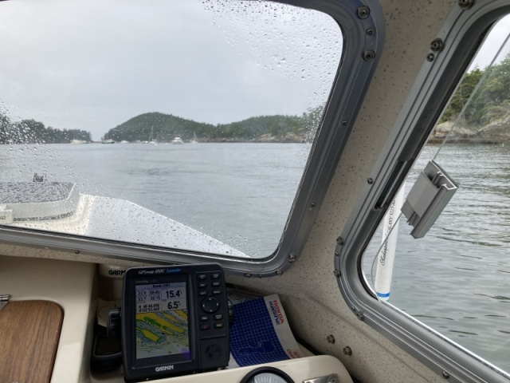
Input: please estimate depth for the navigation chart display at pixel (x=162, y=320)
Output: 90.3cm.
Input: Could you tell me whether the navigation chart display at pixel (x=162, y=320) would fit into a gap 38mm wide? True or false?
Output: False.
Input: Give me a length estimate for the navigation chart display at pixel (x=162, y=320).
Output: 10.0cm.
